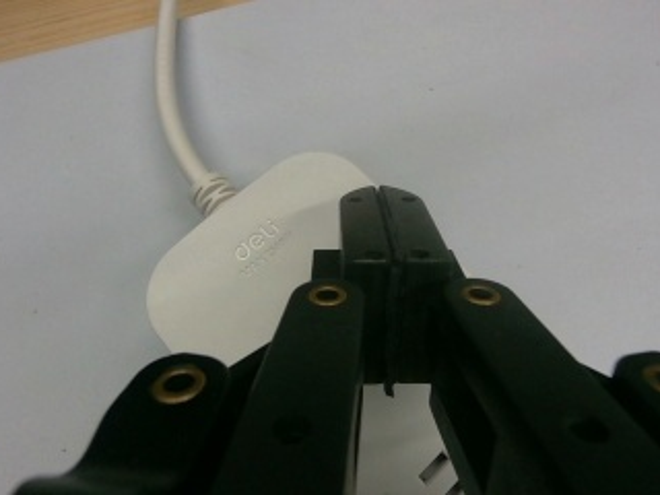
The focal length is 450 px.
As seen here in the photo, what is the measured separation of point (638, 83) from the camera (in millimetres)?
169

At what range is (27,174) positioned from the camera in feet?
0.554

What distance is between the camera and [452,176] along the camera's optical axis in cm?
16.0

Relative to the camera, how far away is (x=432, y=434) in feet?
0.299

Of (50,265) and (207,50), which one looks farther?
(207,50)

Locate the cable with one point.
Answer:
(170,102)

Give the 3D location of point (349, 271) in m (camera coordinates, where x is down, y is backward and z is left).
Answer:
(0.004, -0.084, -0.004)

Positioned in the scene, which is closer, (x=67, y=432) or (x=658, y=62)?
(x=67, y=432)

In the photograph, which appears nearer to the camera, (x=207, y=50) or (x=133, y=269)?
(x=133, y=269)

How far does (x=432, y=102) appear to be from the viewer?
0.563ft

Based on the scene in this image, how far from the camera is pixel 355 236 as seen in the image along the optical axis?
91 millimetres

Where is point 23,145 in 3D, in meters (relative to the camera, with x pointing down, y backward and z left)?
(-0.039, -0.173, 0.116)

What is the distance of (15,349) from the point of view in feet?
0.480

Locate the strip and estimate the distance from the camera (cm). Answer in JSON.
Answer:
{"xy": [238, 256], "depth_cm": 11.9}

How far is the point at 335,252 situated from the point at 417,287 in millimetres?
23

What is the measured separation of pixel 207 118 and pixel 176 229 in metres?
0.048

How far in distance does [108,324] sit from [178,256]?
1.88 inches

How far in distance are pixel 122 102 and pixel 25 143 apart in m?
0.039

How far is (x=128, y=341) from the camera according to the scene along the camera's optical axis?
0.476 ft
